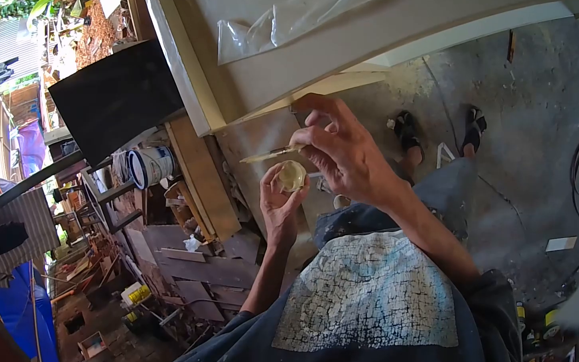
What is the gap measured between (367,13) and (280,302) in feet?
0.921

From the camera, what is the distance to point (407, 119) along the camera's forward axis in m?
1.066

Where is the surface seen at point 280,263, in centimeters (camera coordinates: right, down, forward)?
(-1.6, 15.7, 44.5)

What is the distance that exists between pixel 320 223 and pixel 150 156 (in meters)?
0.911

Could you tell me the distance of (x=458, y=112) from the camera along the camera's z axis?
93.6 centimetres

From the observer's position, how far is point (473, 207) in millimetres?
522

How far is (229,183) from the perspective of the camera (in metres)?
1.336

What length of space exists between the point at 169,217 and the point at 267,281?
1.784 m

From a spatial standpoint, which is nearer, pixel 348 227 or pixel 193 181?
pixel 348 227

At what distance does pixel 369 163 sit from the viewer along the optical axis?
26.3 cm

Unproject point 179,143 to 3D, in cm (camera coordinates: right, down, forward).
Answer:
(-57.0, -19.5, 116.9)

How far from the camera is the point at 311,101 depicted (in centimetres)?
25.8

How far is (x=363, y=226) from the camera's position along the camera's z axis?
0.504 metres

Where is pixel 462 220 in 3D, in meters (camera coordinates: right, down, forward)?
(0.412, 0.095, 0.465)

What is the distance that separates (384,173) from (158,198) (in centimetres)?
194.6

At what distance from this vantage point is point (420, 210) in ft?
0.905

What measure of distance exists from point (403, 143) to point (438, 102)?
0.934 ft

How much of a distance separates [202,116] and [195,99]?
1.5 centimetres

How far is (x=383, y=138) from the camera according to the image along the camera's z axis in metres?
1.222
